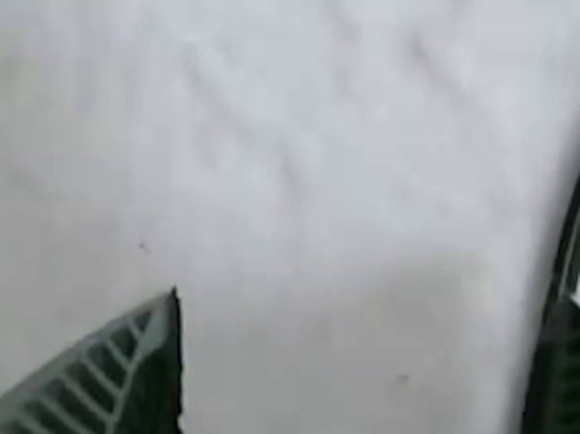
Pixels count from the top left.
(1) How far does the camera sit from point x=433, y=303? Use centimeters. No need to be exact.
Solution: 14 centimeters.
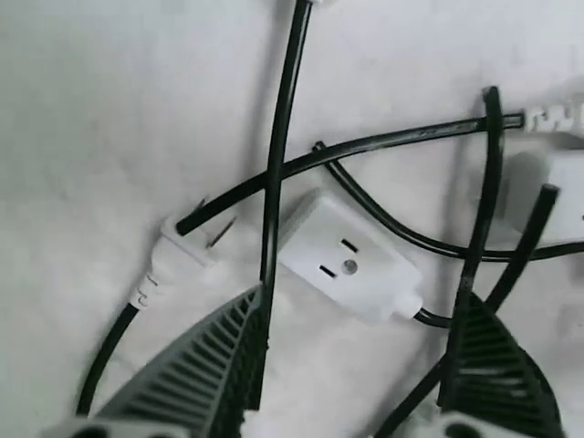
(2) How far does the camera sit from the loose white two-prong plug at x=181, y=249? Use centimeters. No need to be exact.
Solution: 15 centimeters.
